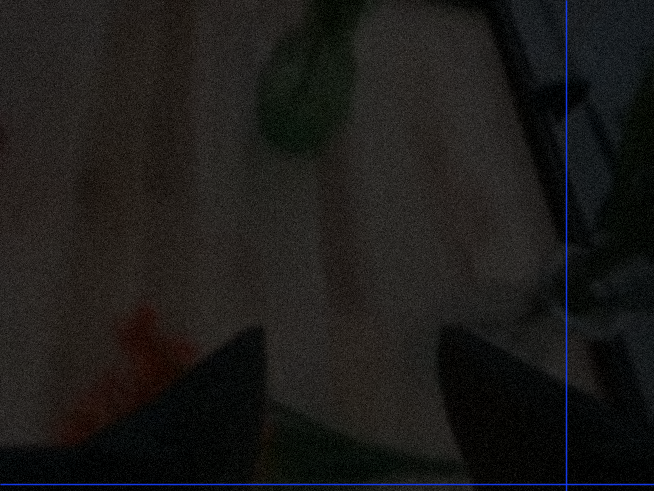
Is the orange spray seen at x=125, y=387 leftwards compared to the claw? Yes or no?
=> yes
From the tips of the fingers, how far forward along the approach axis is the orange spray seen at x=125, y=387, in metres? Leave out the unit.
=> 0.143
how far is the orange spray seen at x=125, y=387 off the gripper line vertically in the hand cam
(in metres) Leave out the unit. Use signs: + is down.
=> 0.110
